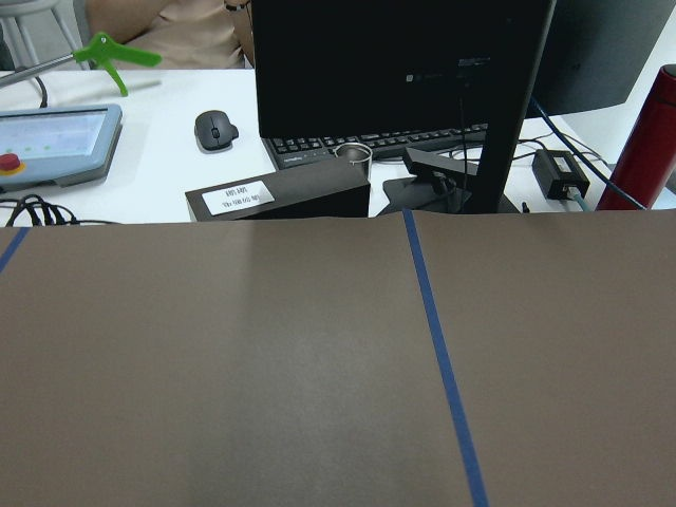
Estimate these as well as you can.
**Question:** Can you tell me whether the point at (406, 198) or the point at (246, 134) is closer to the camera? Return JSON.
**Answer:** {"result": "point at (406, 198)"}

**Question:** Using depth, how far is the point at (406, 198) from the point at (482, 332)? Give it in cm. Return JSON.
**Answer:** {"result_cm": 31.3}

**Question:** How much distance separates the camera from the point at (238, 443)? Give it in cm. Return JSON.
**Answer:** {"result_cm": 33.6}

**Question:** Determine whether the point at (570, 426) is positioned farther from the camera than the point at (482, 332). Return JSON.
**Answer:** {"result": false}

**Question:** From where the camera is, is the point at (532, 43) the more distant one compared to the point at (581, 169)? Return JSON.
**Answer:** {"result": false}

